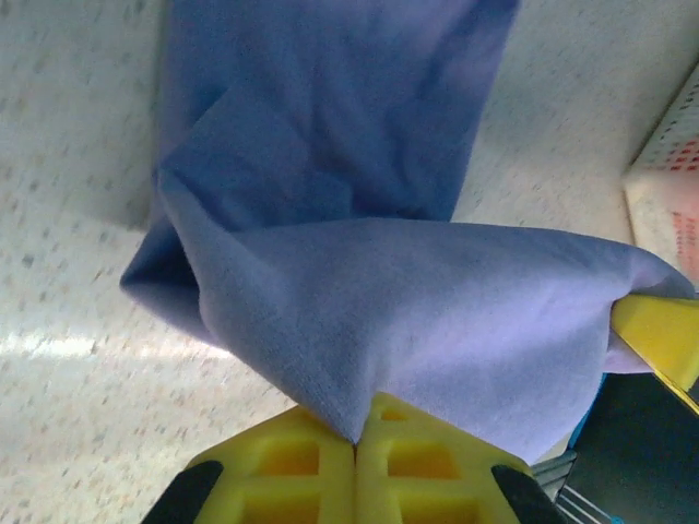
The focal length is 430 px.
What depth would a depth sensor at the camera report for pixel column 49, row 317 (millimeters)? Digits only.
Answer:
171
Find the depth of pixel column 178, row 95. [millimeters] Digits only.
Answer:
171
Of pixel column 221, row 404 and pixel column 518, row 211, which is a longer way from the camera?
Answer:
pixel column 518, row 211
Pixel column 23, row 428 is how far from the camera (millimeters)? Digits only.
Answer:
179
